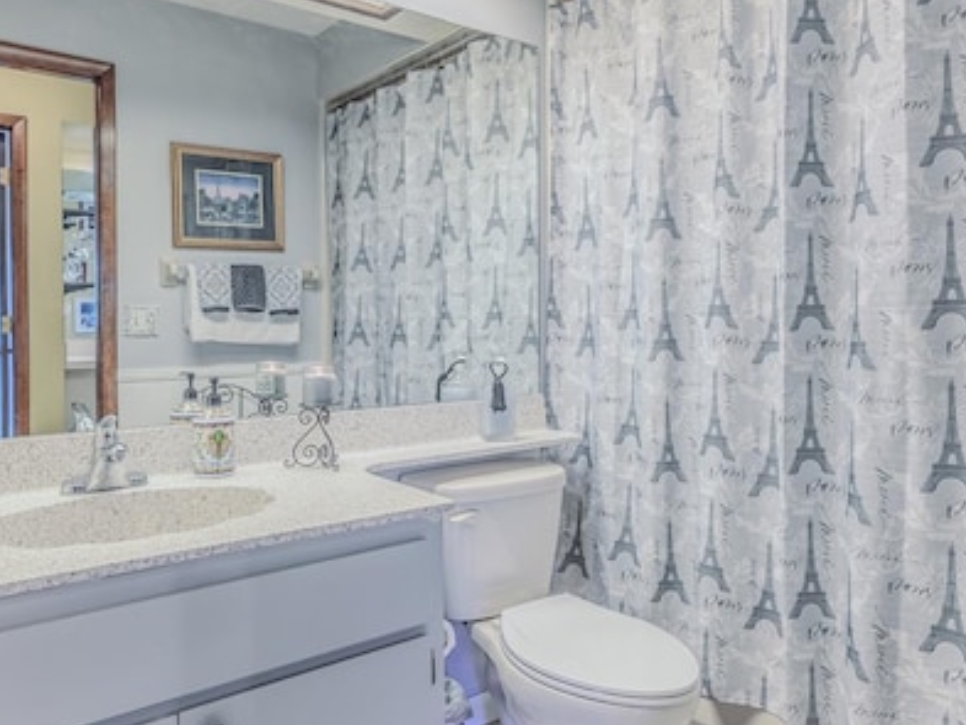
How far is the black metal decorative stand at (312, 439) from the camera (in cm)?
172.2
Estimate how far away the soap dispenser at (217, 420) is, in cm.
155.3
